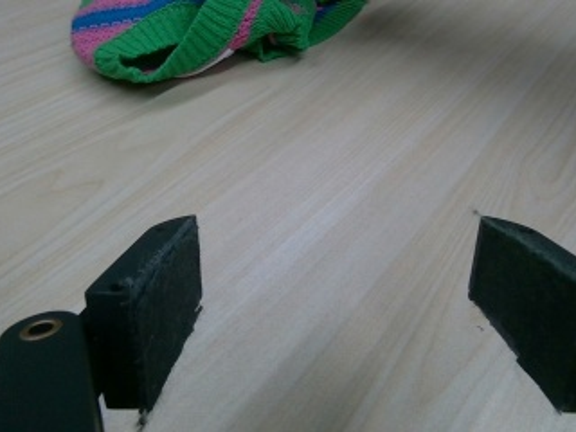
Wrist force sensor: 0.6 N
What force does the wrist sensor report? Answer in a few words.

0.6 N

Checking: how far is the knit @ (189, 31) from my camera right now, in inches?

8.5 inches

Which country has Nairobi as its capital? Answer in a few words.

Kenya

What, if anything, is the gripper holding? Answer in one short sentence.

The gripper isn't holding anything.

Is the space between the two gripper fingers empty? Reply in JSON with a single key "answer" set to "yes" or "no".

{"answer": "yes"}

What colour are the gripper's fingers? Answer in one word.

Black

